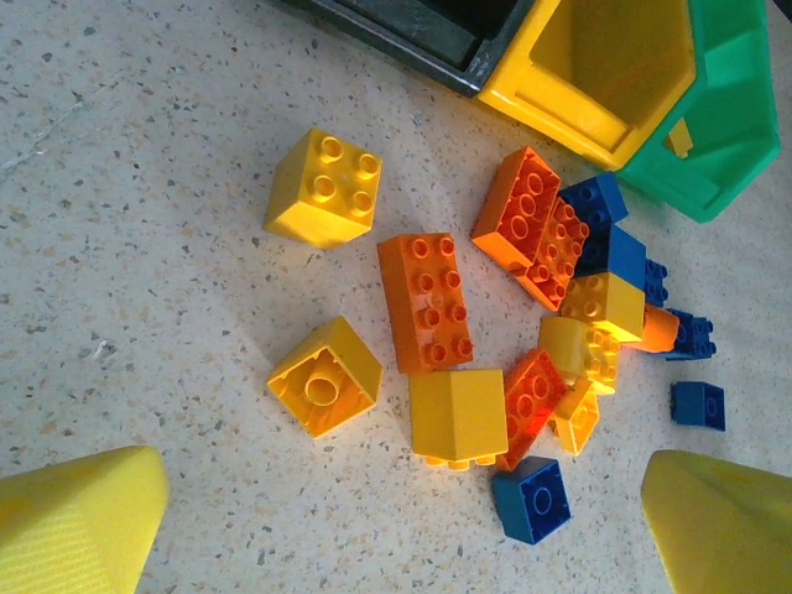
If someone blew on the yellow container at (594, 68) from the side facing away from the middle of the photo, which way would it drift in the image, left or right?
left
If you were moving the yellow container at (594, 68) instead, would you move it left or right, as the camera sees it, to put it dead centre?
left
